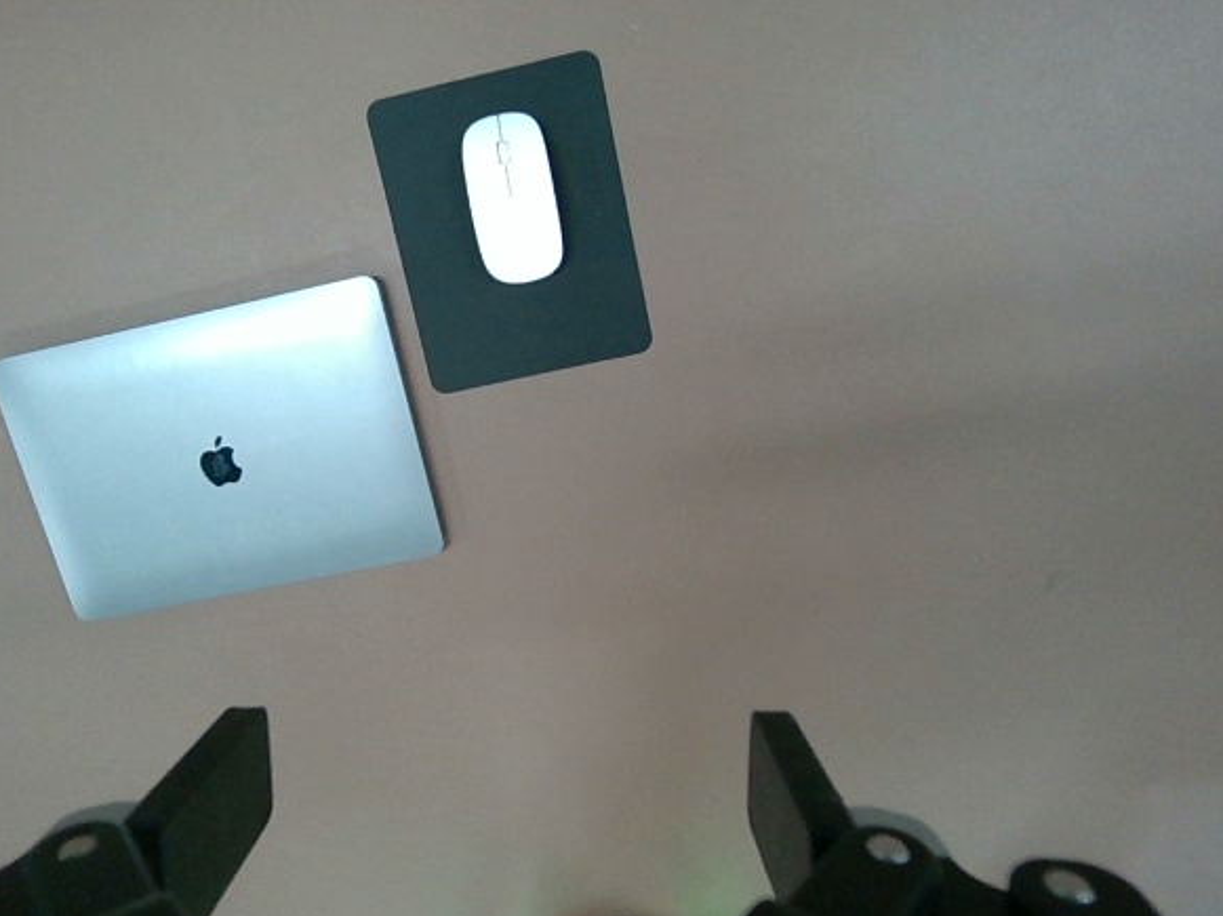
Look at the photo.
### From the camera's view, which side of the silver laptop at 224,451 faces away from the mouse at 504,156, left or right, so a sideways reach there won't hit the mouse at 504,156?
left

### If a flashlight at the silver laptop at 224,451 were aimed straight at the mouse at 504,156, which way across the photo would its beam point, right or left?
right

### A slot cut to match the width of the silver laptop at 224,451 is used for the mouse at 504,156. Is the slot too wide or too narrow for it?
too wide

